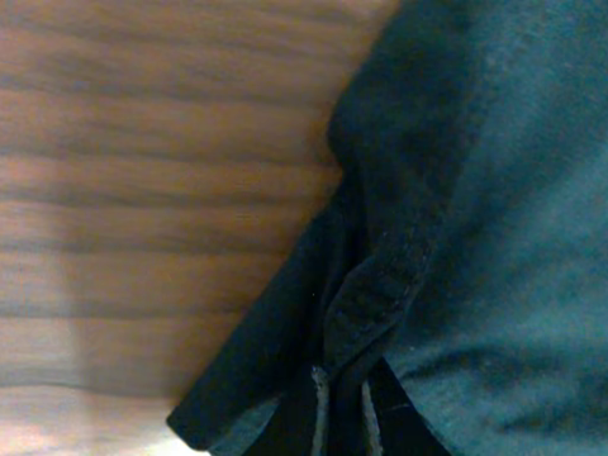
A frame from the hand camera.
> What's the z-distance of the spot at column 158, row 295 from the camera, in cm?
9.4
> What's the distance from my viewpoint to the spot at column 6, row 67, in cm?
8.6
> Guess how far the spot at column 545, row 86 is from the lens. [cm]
10.1
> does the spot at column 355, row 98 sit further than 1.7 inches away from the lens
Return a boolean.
True
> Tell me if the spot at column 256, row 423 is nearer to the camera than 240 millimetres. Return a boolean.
True
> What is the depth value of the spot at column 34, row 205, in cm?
8.9
